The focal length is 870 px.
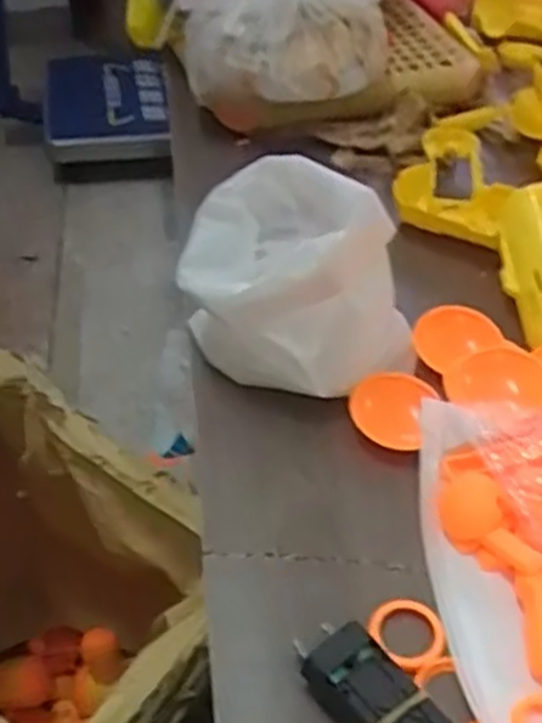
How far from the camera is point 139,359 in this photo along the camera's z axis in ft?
5.341

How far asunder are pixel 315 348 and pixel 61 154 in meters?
1.598

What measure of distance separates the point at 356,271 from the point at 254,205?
105 millimetres

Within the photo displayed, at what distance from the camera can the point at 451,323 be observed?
1.778ft

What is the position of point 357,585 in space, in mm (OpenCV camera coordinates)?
(43, 110, 422)

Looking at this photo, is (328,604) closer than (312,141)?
Yes

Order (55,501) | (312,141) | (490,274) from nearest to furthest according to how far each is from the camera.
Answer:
(490,274) < (312,141) < (55,501)

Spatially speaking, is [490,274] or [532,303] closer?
[532,303]

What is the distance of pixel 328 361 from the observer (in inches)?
19.51

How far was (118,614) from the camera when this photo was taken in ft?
3.362

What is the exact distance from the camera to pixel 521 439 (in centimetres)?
46.6

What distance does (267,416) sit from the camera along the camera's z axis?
1.664 ft

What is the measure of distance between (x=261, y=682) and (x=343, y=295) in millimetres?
206

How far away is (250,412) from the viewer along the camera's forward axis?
50.9 centimetres

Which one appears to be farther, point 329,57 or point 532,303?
point 329,57

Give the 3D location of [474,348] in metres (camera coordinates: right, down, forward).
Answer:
(0.124, -0.008, 0.525)

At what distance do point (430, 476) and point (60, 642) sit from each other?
0.725 meters

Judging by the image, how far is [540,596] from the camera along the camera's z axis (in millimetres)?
407

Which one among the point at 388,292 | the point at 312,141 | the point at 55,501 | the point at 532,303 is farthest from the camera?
the point at 55,501

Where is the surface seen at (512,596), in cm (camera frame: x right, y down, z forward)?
(11.9, 11.6, 41.9)

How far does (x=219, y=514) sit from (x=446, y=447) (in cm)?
13.0

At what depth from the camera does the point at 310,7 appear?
2.249 ft

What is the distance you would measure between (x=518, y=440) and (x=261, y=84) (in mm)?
361
